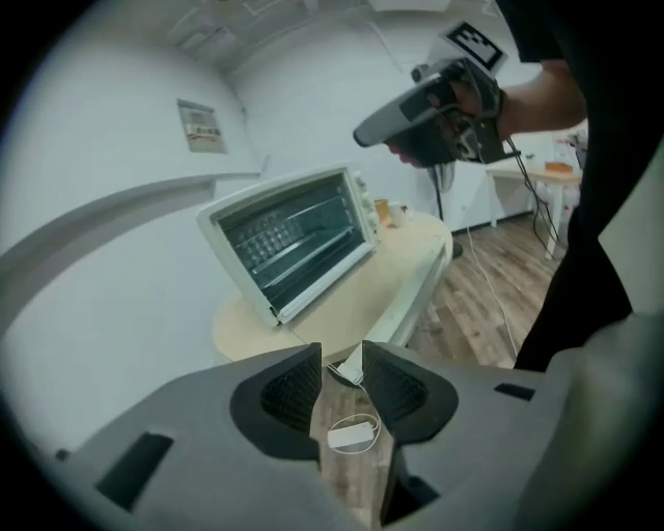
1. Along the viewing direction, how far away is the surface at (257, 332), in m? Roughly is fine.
0.34 metres
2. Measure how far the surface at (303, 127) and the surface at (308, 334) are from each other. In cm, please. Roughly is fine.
191 centimetres
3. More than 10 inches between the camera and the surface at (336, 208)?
yes
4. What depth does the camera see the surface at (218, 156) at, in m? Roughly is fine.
0.98 metres
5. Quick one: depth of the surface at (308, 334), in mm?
289 millimetres
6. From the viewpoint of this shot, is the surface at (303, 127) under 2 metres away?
yes
